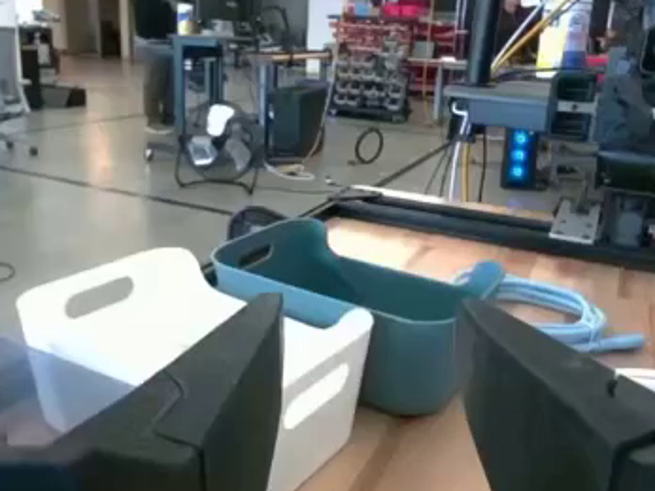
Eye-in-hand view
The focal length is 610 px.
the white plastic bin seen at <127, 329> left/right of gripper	left
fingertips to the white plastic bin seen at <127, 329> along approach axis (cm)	28.8
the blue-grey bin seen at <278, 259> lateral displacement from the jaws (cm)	4.3 left
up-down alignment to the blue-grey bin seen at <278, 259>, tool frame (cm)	16.2 down
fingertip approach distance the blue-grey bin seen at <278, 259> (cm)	39.1
